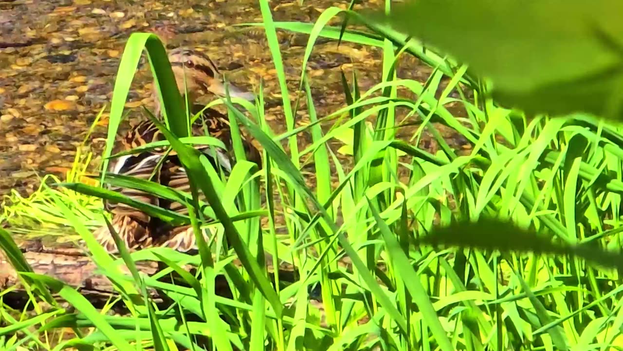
For the duck seen at (x=168, y=163), the width is 0.16 meters.
The range from the camera to the duck seen at (x=168, y=163) is 1.24 meters.
